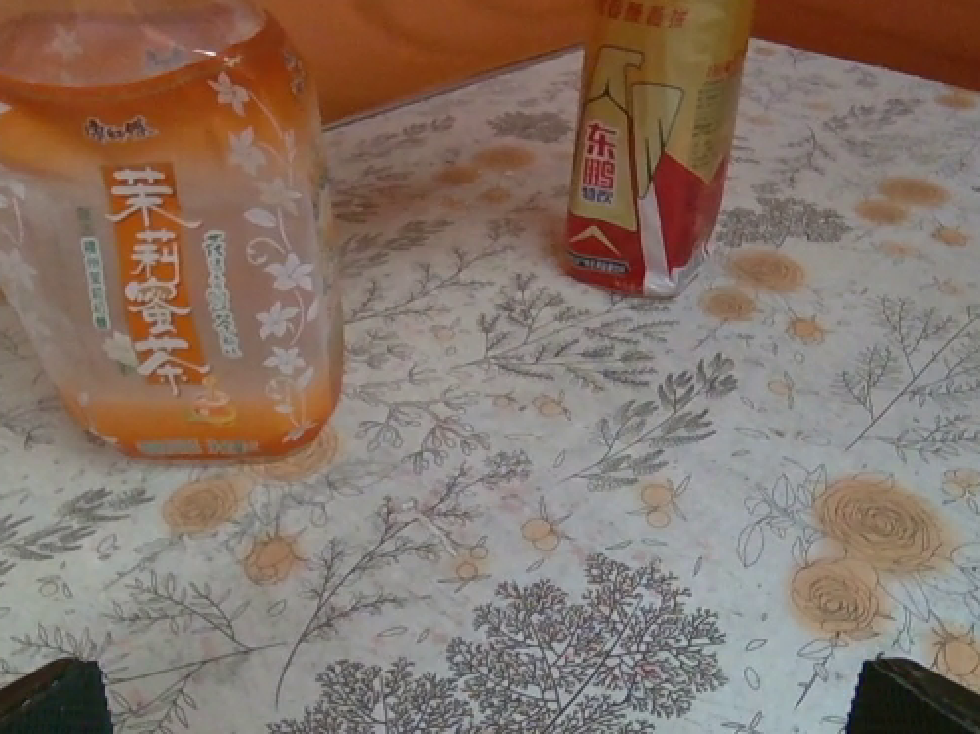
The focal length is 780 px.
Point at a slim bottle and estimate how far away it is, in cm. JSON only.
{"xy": [651, 125], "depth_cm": 32.2}
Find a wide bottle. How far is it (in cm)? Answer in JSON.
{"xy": [145, 215], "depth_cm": 22.8}
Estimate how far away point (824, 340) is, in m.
0.35
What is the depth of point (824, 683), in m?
0.23
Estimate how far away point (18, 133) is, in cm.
21.3
